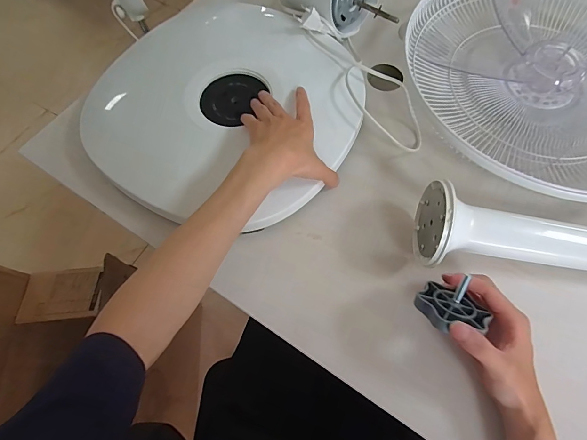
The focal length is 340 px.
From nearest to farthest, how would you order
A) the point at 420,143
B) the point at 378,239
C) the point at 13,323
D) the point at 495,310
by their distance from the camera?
the point at 495,310 → the point at 378,239 → the point at 420,143 → the point at 13,323

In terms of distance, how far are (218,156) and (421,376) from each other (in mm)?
373

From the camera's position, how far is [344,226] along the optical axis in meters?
0.467

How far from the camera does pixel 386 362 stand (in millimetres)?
407

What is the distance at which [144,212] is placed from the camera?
0.468m

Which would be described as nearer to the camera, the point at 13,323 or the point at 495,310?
the point at 495,310

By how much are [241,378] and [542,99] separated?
65.9cm

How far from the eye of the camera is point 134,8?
35.88 inches

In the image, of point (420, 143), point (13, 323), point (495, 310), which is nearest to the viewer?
point (495, 310)

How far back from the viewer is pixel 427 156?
1.628ft

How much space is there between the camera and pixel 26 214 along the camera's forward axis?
1398 mm

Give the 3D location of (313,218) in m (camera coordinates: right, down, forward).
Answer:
(0.029, -0.003, 0.473)

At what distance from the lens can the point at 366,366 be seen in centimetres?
40.8

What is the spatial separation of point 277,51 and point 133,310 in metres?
0.423

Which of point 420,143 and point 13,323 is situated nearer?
point 420,143

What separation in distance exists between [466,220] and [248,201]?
23.6cm

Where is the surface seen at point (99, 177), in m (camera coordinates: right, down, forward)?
(-0.273, -0.060, 0.494)

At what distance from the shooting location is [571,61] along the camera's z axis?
1.567 ft

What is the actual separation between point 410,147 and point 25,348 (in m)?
0.813

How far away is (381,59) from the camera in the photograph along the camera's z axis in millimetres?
572

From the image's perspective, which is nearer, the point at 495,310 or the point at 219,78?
the point at 495,310

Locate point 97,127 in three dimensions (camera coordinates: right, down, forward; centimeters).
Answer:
(-27.6, -13.1, 49.5)

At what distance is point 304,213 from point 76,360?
11.62 inches
